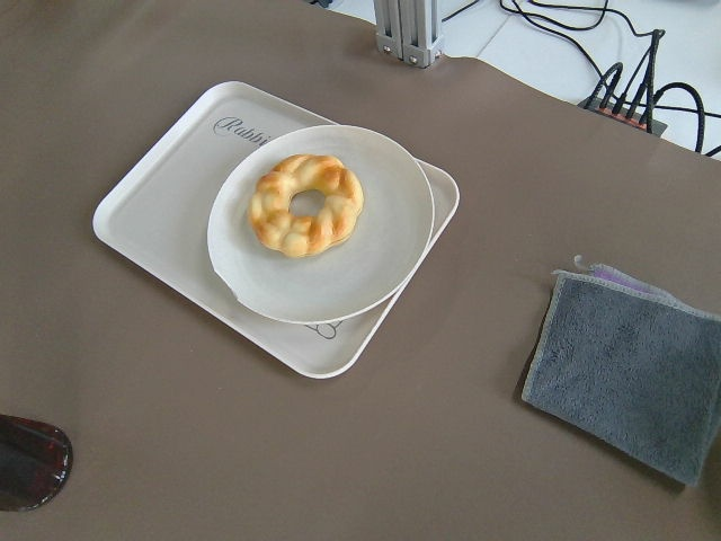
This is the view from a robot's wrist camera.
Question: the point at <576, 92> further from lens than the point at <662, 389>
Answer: yes

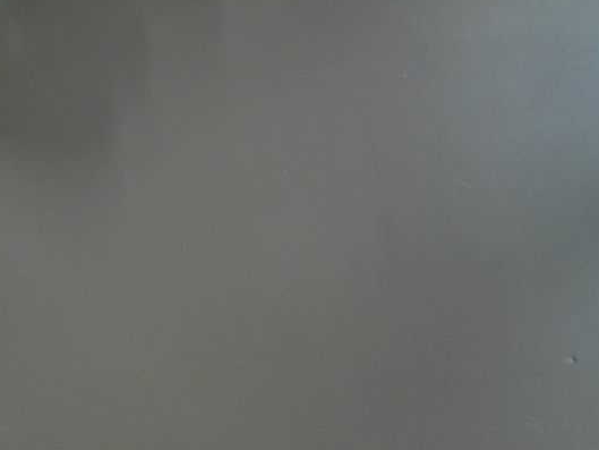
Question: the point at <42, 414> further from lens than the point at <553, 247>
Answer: no

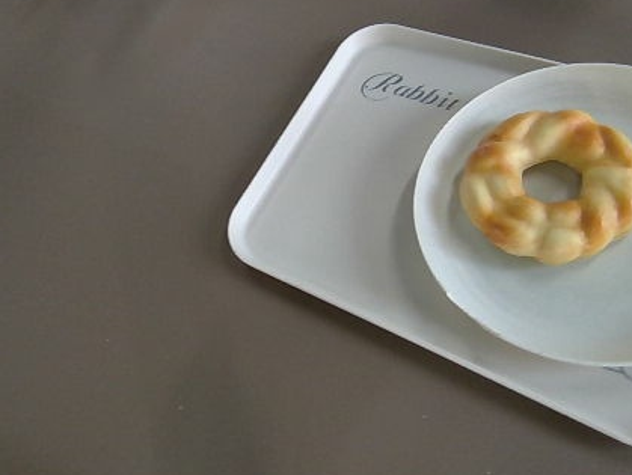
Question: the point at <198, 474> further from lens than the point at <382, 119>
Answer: no

